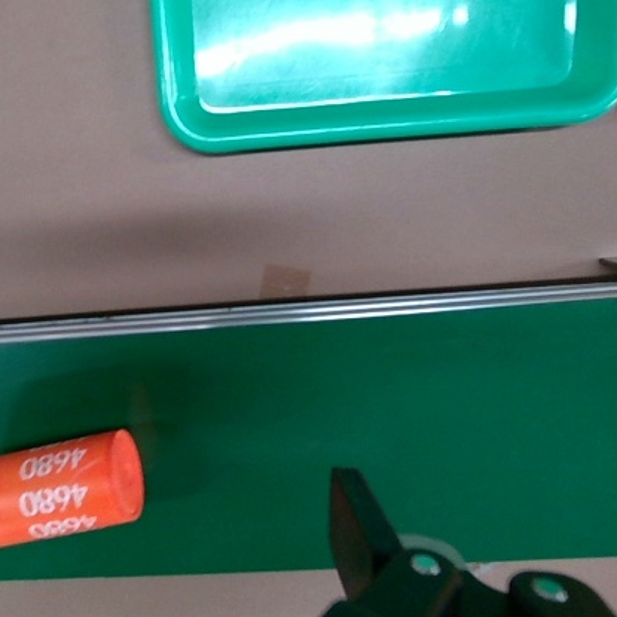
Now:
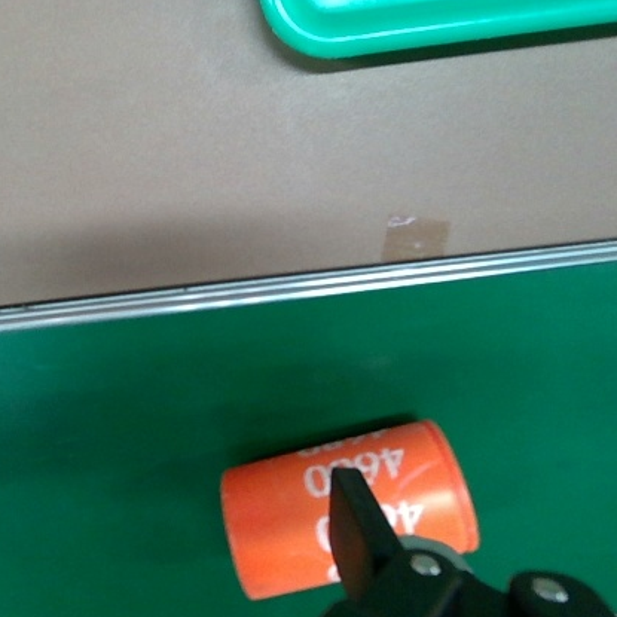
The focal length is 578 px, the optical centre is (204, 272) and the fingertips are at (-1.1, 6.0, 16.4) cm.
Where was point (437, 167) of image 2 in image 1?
[299, 230]
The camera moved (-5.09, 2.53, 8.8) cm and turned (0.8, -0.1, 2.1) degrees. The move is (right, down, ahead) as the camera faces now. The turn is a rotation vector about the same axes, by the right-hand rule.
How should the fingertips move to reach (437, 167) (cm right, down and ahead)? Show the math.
In image 1: (299, 230)
Lens distortion: small
Without the rotation = (299, 230) rotated by (-0.8, 0.1, -2.1) degrees = (298, 235)
Shift in x = 298 - 437 = -139 px
Pixels from centre = 298 - 204 = 94 px
Depth = (focal length · move right - pixels from centre · move ahead) / shift = (578 · (-5.09) - 94 · 8.8) / (-139) = (-2942.02 - 827.2) / (-139) = -3769.22 / (-139) = 27.1 cm
Right of the camera = (x - centre x) · depth / focal length = (437 - 204) · 27.1 / 578 = 10.9 cm
Down from the camera = (y - centre y) · depth / focal length = (167 - 272) · 27.1 / 578 = -4.9 cm
From the fingertips = (right, down, depth) - fingertips = (10.9, -4.9, 27.1) - (-1.1, 6.0, 16.4) = (12.0, -10.9, 10.7) cm
Would the fingertips close on that exact spot? no
